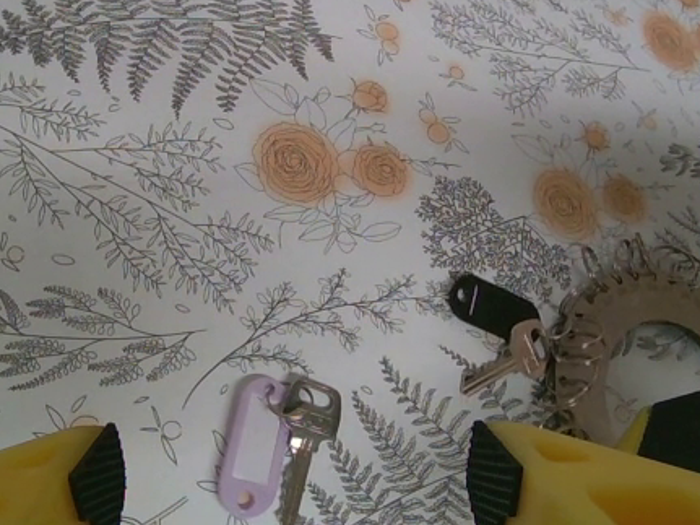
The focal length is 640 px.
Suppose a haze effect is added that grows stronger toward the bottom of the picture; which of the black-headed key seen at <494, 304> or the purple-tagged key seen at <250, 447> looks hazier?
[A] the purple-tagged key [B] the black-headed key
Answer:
A
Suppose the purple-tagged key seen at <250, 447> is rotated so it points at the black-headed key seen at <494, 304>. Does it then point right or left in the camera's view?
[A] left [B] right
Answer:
B
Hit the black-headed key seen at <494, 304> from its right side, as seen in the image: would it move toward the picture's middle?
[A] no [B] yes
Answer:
B
